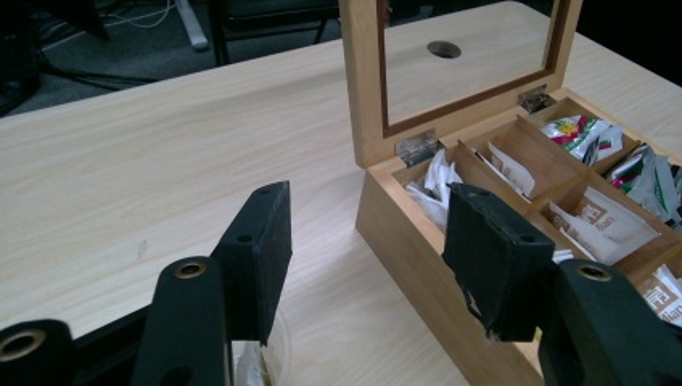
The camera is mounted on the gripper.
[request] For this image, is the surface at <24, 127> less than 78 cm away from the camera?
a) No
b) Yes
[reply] b
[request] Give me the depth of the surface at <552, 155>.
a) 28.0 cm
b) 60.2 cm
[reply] a
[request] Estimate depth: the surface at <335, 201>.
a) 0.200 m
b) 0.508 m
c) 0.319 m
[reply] c
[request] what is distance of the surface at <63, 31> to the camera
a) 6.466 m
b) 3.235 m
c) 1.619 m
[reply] c
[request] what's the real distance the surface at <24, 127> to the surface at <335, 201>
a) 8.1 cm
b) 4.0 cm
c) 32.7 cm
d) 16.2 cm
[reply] c
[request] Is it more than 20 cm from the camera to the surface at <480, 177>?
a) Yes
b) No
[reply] a
